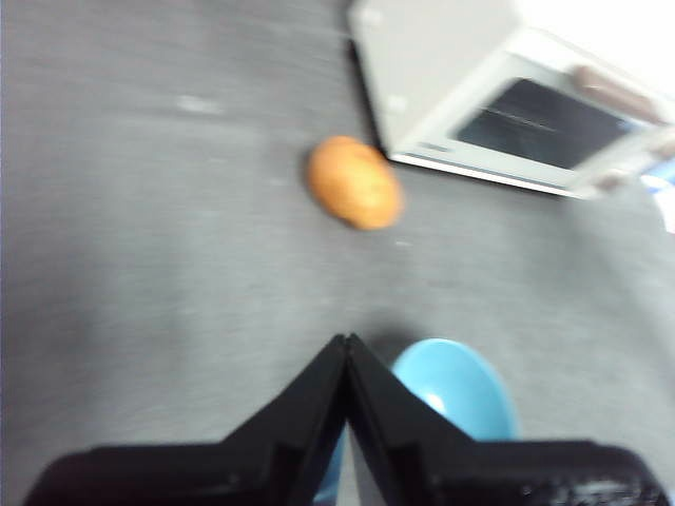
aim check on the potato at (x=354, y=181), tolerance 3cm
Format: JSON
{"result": true}
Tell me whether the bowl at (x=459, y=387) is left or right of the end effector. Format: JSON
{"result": "right"}
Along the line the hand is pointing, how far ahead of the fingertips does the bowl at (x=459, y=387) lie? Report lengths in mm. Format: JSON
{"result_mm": 226}
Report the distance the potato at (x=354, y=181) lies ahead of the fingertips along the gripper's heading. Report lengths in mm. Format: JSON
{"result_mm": 305}
